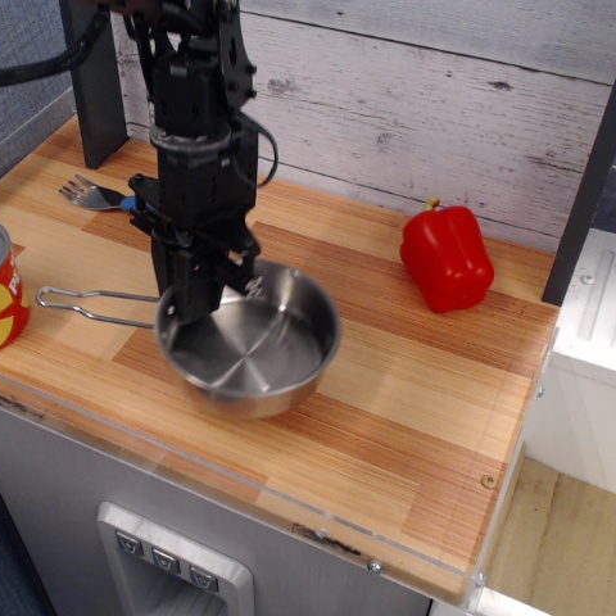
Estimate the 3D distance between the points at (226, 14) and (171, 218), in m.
0.108
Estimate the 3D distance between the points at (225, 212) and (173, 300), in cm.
6.6
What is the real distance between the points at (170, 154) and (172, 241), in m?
0.054
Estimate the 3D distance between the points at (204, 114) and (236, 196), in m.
0.056
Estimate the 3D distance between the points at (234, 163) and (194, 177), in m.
0.026
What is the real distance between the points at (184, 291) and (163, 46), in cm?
12.5
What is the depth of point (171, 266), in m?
0.430
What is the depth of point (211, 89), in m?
0.362
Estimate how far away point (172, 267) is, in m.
0.431
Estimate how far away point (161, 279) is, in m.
0.433
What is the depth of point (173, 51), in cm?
37.3
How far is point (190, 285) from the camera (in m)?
0.411
